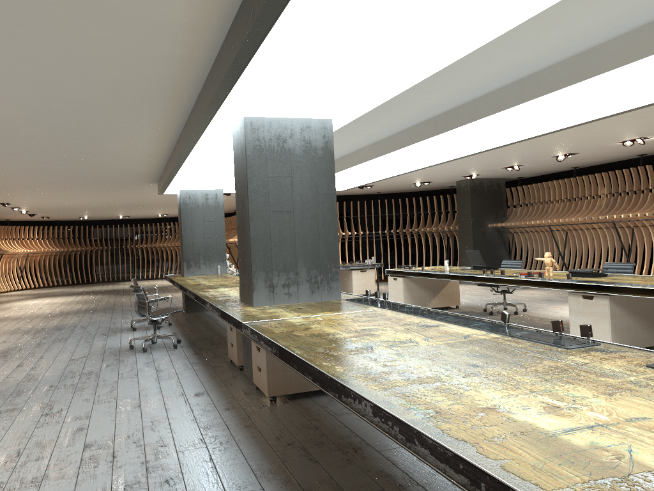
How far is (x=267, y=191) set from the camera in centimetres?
538

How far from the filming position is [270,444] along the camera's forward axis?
12.3 ft

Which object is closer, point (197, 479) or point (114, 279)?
point (197, 479)

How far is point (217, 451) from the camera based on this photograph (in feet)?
12.1

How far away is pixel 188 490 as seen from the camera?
3.11m

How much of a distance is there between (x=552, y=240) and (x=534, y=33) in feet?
35.1

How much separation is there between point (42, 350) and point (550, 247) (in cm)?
1127

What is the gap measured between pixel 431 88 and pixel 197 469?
4.00 m

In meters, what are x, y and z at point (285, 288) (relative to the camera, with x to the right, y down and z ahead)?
(-0.39, 0.51, 5.42)

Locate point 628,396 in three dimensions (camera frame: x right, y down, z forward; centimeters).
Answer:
(103, 55, 194)

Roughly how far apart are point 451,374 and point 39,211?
749 inches

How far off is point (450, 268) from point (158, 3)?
7.33 metres

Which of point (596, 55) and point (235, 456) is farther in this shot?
point (596, 55)

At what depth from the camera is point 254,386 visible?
5313 mm

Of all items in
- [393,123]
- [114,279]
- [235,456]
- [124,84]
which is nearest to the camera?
[235,456]

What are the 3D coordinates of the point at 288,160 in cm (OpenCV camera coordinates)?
(-37, -73, 546)

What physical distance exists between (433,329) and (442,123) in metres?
3.77

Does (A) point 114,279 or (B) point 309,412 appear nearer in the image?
(B) point 309,412

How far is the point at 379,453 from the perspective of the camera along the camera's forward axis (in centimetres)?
350

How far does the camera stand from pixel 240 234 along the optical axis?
574 cm

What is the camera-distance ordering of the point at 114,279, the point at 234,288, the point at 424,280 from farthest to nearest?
the point at 114,279
the point at 424,280
the point at 234,288

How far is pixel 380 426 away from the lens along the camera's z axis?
6.37 feet

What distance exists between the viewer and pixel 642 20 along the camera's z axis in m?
3.99
